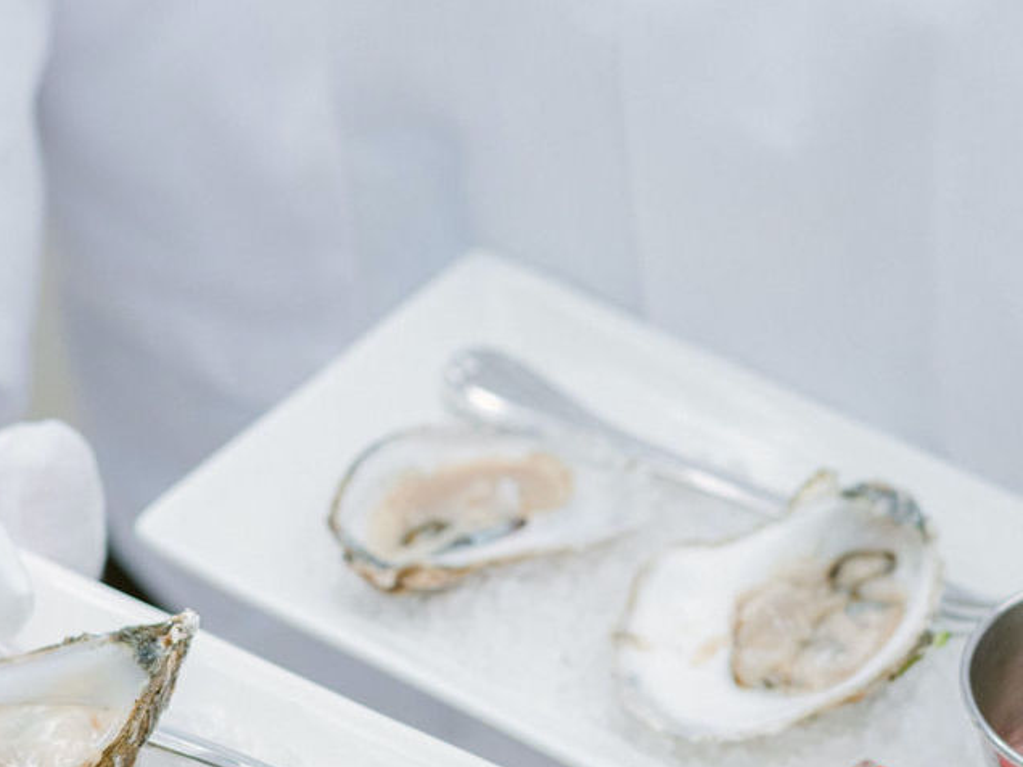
Query: Depth of the silver oyster fork near (562, 410) from the viewer, in centimetres?
Result: 72.0 cm
